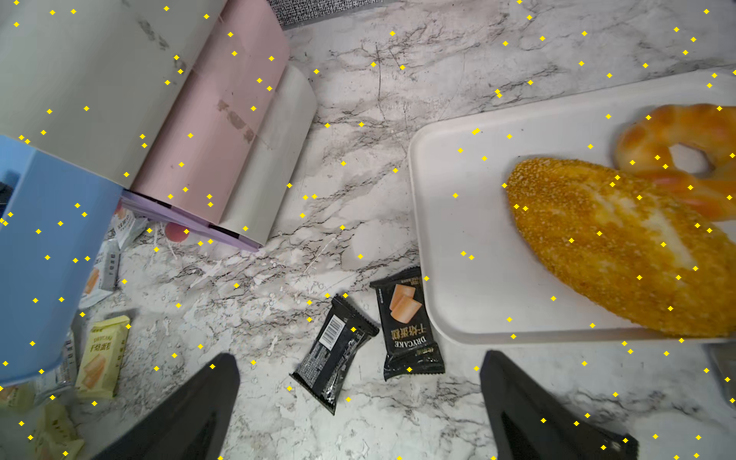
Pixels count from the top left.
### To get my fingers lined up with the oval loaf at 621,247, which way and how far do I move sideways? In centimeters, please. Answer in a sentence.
In the left-right direction, the oval loaf at 621,247 is displaced from the claw by 17.9 cm right.

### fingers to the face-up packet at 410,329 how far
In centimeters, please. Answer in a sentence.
The gap between the jaw tips and the face-up packet at 410,329 is about 15.4 cm.

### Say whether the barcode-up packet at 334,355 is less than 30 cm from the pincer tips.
yes

